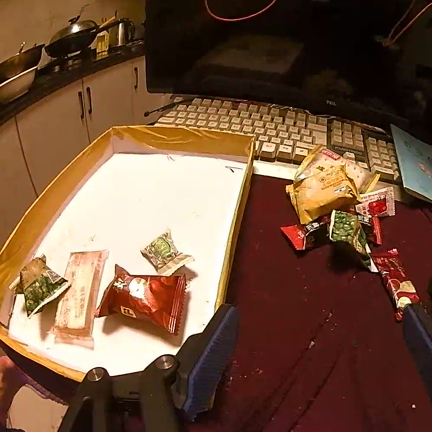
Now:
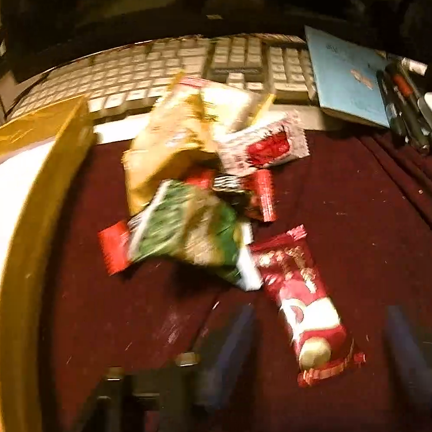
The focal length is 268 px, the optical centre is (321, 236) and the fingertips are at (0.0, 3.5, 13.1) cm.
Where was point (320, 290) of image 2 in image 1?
[407, 277]
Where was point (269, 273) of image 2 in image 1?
[382, 266]
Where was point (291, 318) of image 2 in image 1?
[393, 286]
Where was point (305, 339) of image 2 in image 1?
[400, 295]
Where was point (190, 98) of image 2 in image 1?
[341, 167]
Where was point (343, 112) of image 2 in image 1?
[415, 191]
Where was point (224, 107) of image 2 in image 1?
[355, 177]
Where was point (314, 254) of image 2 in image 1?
[402, 262]
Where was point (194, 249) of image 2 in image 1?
[356, 244]
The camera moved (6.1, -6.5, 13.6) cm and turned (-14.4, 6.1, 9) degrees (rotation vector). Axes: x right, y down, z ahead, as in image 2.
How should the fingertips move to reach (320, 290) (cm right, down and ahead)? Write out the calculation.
Match in image 1: (407, 277)
Lens distortion: small
With the camera's turn undone = (407, 277) rotated by (14.4, -6.1, -9) degrees = (376, 198)
Shift in y = 198 - 290 = -92 px
Pixels from centre = 198 - 236 = -38 px
Depth = (focal length * move down - pixels from centre * move ahead) / shift = (268 * (-6.5) - (-38) * 13.6) / (-92) = (-1742 - (-516.8)) / (-92) = -1225.2 / (-92) = 13.3 cm
Right of the camera = (x - centre x) * depth / focal length = (320 - 321) * 13.3 / 268 = 0.0 cm
Down from the camera = (y - centre y) * depth / focal length = (290 - 236) * 13.3 / 268 = 2.7 cm
From the fingertips = (right, down, depth) - fingertips = (0.0, 2.7, 13.3) - (0.0, 3.5, 13.1) = (0.0, -0.8, 0.2) cm
Between the fingers? yes
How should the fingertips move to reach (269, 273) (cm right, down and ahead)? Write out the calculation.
Match in image 1: (382, 266)
Lens distortion: small
With the camera's turn undone = (382, 266) rotated by (14.4, -6.1, -9) degrees = (352, 191)
Shift in x = 352 - 269 = 83 px
Pixels from centre = 352 - 321 = 31 px
Depth = (focal length * move right - pixels from centre * move ahead) / shift = (268 * 6.1 - 31 * 13.6) / 83 = (1634.8 - 421.6) / 83 = 1213.2 / 83 = 14.6 cm
Right of the camera = (x - centre x) * depth / focal length = (269 - 321) * 14.6 / 268 = -2.8 cm
Down from the camera = (y - centre y) * depth / focal length = (273 - 236) * 14.6 / 268 = 2.0 cm
From the fingertips = (right, down, depth) - fingertips = (-2.8, 2.0, 14.6) - (0.0, 3.5, 13.1) = (-2.8, -1.5, 1.5) cm
Between the fingers? no
